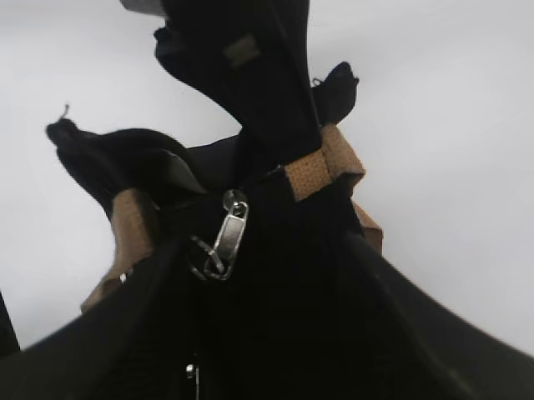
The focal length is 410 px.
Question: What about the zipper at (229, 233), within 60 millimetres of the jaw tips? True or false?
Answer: True

